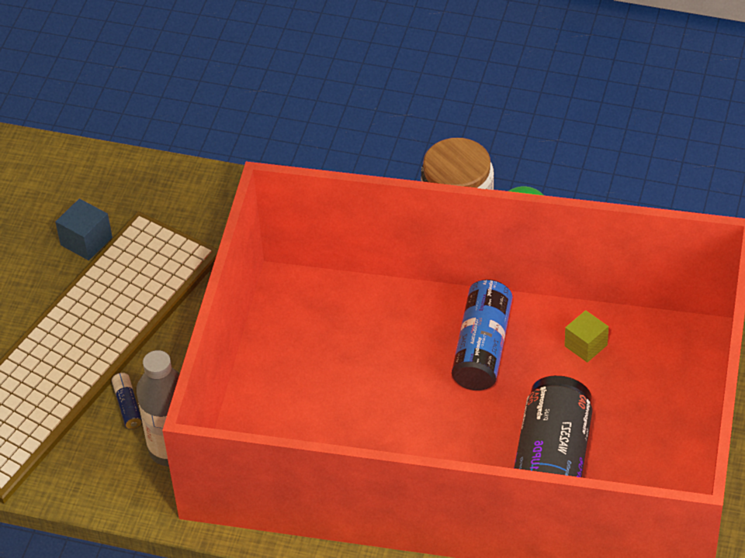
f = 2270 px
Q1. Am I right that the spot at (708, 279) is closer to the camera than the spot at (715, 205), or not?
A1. yes

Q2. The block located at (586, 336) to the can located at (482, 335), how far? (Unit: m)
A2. The distance from the block located at (586, 336) to the can located at (482, 335) is 0.12 m.

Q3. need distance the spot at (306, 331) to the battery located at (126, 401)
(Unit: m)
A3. Measured in 3D, the distance from the spot at (306, 331) to the battery located at (126, 401) is 0.24 m.

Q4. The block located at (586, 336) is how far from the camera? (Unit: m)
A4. The depth at the block located at (586, 336) is 2.67 m.

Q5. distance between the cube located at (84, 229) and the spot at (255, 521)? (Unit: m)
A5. The 3D distance between the cube located at (84, 229) and the spot at (255, 521) comes to 0.47 m.

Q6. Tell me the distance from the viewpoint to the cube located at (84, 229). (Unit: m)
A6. The camera sees the cube located at (84, 229) at a depth of 2.80 m.

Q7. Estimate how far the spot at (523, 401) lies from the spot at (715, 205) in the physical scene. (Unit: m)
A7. As the crow flies, the spot at (715, 205) to the spot at (523, 401) is 1.54 m.

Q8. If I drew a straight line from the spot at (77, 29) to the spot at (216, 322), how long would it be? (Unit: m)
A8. Straight-line distance, the spot at (77, 29) to the spot at (216, 322): 2.00 m.

